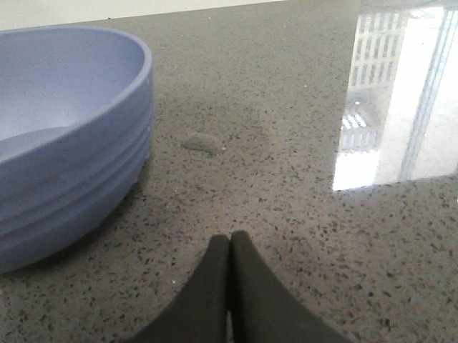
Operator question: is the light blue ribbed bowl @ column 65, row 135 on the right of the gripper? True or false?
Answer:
false
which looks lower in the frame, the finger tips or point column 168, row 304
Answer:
point column 168, row 304
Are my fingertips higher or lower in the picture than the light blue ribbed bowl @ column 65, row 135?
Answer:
lower
